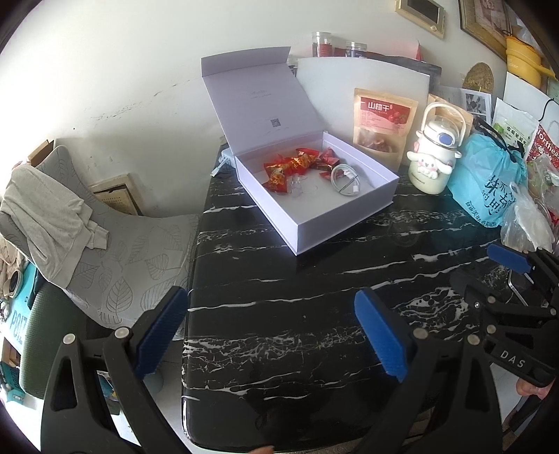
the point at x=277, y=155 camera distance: 438 mm
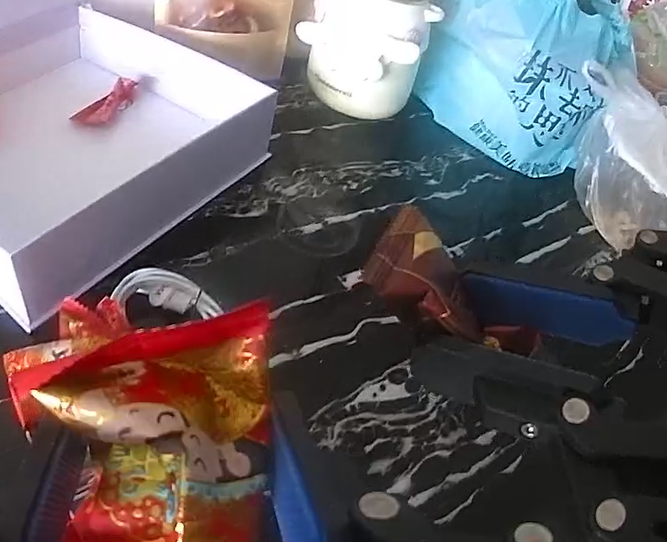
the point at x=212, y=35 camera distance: 413 mm
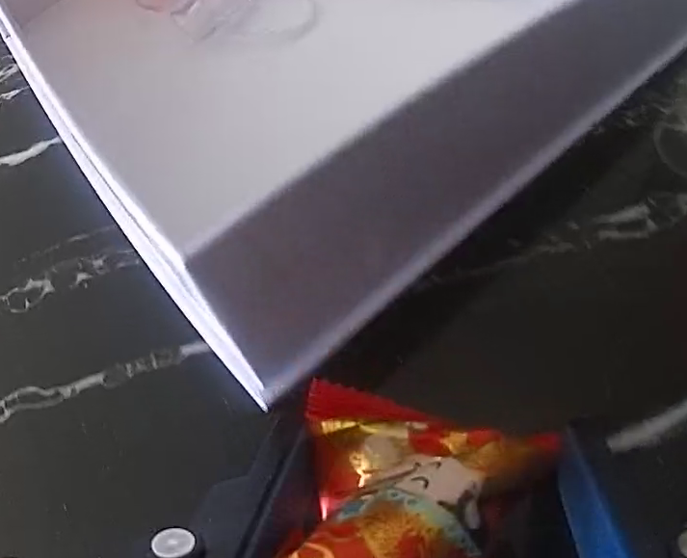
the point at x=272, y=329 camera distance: 119 mm
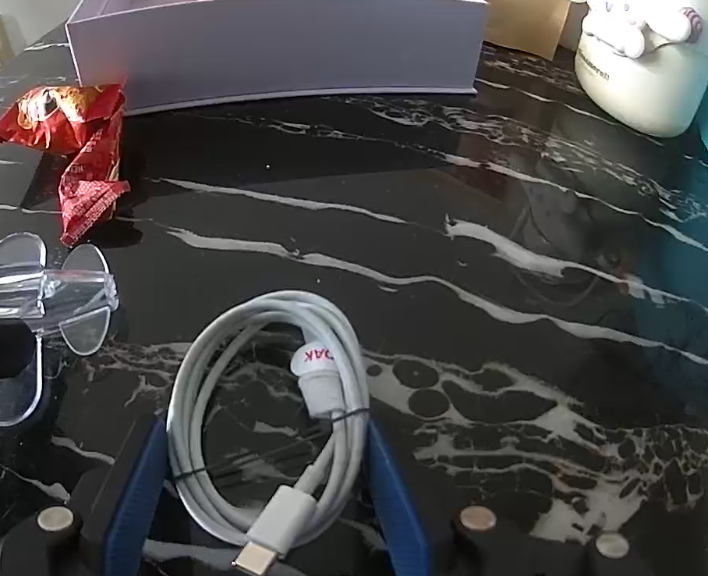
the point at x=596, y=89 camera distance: 275 mm
